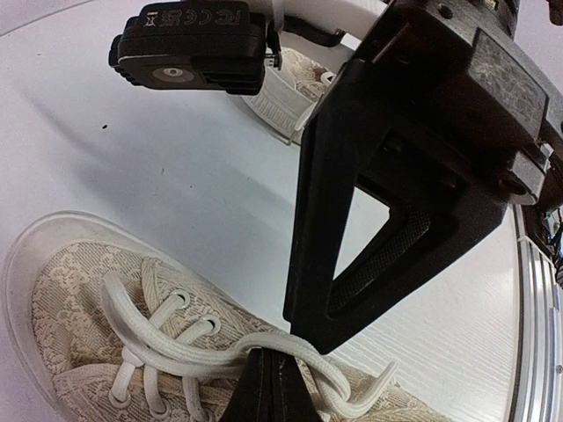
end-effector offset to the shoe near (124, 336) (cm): left: 5.1, up: 1.0 and back: 0.4
